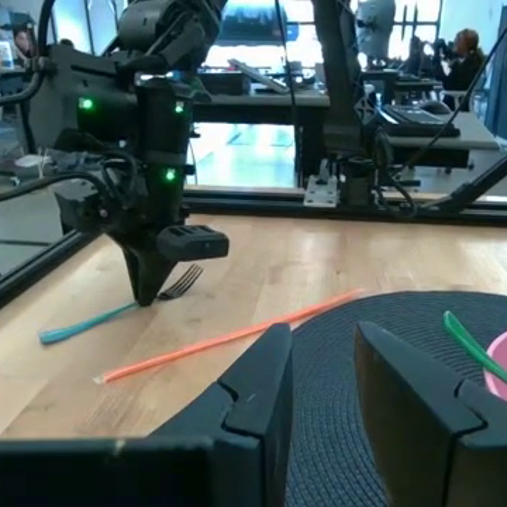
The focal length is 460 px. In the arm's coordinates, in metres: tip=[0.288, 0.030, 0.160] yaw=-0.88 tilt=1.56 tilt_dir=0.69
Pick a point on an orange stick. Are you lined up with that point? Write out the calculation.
Orange stick: at (231, 335)
Where the gripper would land if lowered straight down: below the image
Offset right in the image ~ -0.053 m
Offset up in the image ~ 0.267 m
Image right, in the arm's axes = (cos(yaw), sin(yaw)) = (cos(-0.88), sin(-0.88)) = (0.637, -0.771)
Image up, in the arm's axes = (-sin(yaw), cos(yaw)) = (0.771, 0.637)
Move = offset right * image right + offset up * image up = -0.053 * (0.637, -0.771) + 0.267 * (0.771, 0.637) = (0.172, 0.211) m
Target = tip + move = (0.288, 0.030) + (0.172, 0.211) = (0.460, 0.241) m
Length of the move = sqrt(0.172**2 + 0.211**2) = 0.272 m
Lined up (within 0.02 m)? 0.272 >= 0.02, so no
